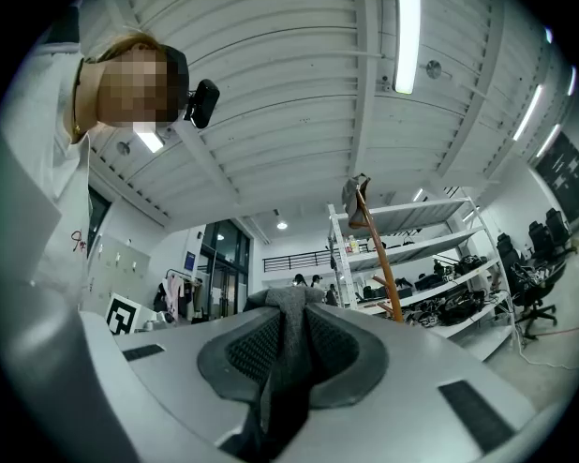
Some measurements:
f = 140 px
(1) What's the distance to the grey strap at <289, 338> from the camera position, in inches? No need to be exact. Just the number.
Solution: 3
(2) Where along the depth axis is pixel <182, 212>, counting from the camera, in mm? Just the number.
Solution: 2544
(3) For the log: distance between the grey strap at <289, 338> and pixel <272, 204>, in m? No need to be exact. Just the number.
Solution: 2.21
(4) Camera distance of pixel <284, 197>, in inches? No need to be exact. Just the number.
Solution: 85
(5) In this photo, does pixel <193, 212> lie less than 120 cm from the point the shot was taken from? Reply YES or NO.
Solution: NO
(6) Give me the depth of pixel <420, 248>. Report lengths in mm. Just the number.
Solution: 1027
